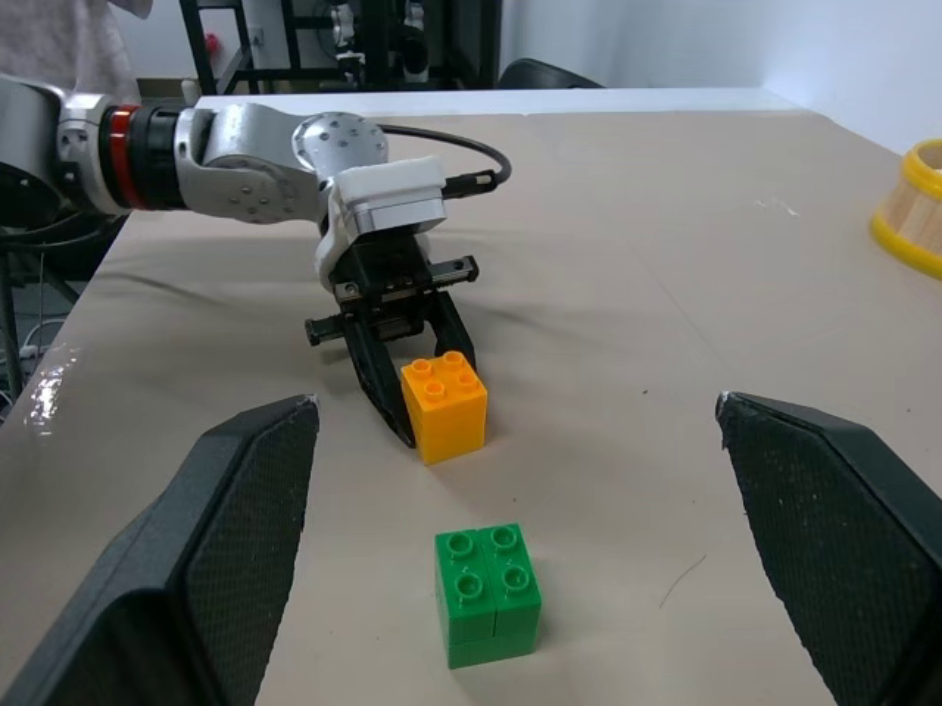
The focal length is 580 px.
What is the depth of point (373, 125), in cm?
32.6
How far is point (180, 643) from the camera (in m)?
0.059
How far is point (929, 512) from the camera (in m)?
0.063
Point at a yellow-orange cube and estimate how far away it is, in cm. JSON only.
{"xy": [443, 390], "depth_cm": 26.3}
